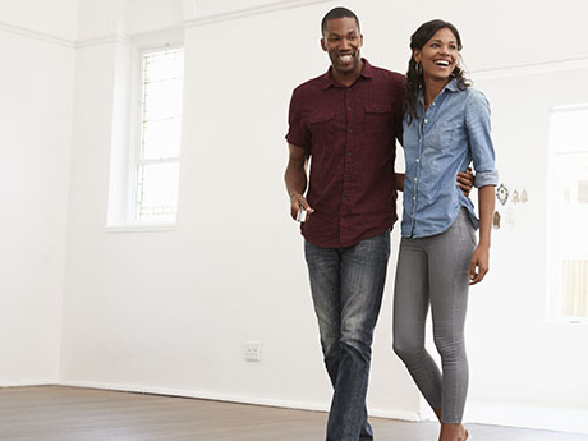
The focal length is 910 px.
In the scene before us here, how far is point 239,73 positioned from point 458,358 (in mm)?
3082

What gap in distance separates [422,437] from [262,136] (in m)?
2.15

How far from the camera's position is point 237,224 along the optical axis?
528 cm

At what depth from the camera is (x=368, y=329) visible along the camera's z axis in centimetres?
272

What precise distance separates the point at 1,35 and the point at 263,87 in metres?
1.83

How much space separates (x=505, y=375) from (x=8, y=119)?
365 cm

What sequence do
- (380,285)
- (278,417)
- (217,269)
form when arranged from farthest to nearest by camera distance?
(217,269) → (278,417) → (380,285)

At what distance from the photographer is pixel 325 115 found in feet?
9.24

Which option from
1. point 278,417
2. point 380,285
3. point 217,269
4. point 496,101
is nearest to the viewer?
point 380,285

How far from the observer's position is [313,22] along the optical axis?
5082 mm

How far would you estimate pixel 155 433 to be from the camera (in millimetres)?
3748

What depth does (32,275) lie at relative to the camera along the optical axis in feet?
19.8

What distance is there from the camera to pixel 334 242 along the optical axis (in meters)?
2.74

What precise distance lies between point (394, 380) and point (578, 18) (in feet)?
6.41

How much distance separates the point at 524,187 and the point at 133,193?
2632 mm

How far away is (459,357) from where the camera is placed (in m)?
2.69

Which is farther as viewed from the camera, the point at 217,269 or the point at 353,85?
the point at 217,269

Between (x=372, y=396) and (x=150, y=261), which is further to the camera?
(x=150, y=261)

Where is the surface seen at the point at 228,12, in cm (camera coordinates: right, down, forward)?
(-38, -123, 546)

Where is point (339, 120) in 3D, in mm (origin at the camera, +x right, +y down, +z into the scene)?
(139, -305, 2798)

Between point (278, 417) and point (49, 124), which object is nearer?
point (278, 417)

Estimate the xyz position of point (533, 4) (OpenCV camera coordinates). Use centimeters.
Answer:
(113, -102, 425)

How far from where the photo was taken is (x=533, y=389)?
5961 millimetres
